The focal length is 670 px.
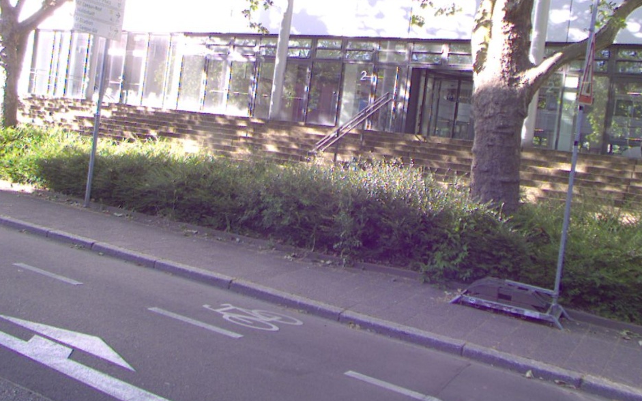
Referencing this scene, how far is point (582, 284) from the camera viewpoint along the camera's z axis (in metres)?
7.70

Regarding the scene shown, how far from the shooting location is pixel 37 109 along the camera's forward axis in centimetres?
2386

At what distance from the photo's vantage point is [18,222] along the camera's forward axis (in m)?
9.43

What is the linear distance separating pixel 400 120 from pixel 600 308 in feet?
50.3

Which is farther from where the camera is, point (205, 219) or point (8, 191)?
point (8, 191)

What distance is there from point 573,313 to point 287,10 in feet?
47.8

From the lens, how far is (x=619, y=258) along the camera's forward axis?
7.96 m

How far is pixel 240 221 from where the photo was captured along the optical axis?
32.7ft

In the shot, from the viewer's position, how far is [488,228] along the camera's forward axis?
8389mm

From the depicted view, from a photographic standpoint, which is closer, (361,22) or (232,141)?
(232,141)

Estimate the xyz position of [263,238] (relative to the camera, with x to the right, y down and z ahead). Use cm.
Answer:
(-85, 52, 981)

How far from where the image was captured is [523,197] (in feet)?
29.8

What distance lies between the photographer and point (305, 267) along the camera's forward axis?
8.73 m

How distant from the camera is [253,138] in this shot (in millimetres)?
19048

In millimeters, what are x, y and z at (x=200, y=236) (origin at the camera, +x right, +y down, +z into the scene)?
(-1785, 514, 9956)

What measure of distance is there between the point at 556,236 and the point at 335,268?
2.79 metres

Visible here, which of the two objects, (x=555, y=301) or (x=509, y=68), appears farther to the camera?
(x=509, y=68)

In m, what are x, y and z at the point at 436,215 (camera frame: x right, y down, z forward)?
(1.44, 0.18, 8.54)

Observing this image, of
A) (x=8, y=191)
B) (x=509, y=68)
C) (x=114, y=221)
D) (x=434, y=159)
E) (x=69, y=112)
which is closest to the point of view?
(x=509, y=68)

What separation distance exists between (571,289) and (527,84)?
99.8 inches

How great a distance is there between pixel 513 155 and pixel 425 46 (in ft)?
63.2

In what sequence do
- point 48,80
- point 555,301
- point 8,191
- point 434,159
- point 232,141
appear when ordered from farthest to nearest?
point 48,80, point 232,141, point 434,159, point 8,191, point 555,301

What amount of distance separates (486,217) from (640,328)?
2.02 meters
